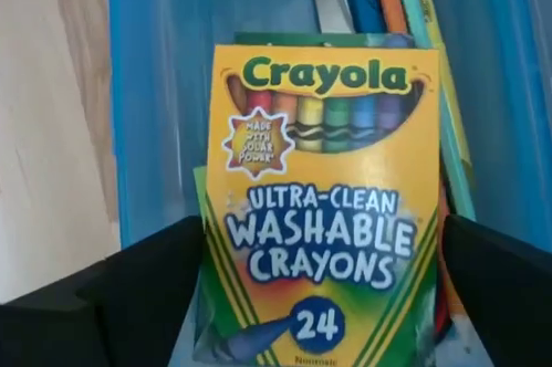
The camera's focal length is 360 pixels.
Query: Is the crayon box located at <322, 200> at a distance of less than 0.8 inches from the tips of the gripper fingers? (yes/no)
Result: Yes.
